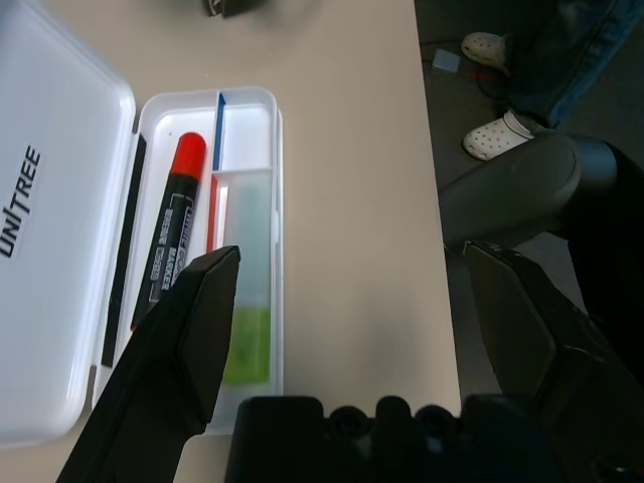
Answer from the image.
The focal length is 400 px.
From the viewpoint of this photo, the surface at (449, 84) is 1201 millimetres away.
The distance from the camera to the surface at (225, 346) minus the distance to the surface at (86, 440) comes out to 45 millimetres.
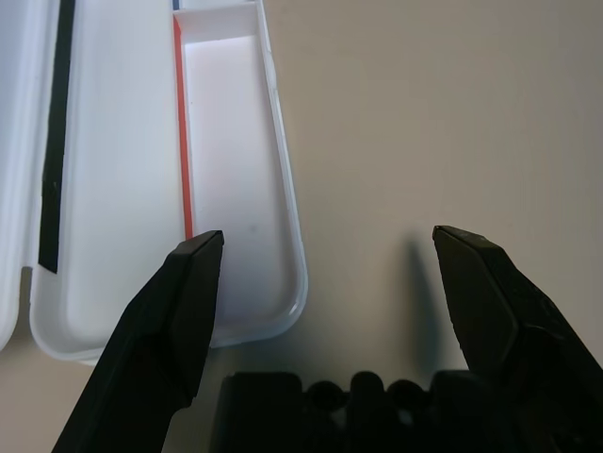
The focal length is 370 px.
From the viewpoint of this photo, the surface at (145, 322) is 75 millimetres away.
The distance from the camera to the surface at (512, 90) minus the distance to the surface at (577, 360) comes out to 92 millimetres.
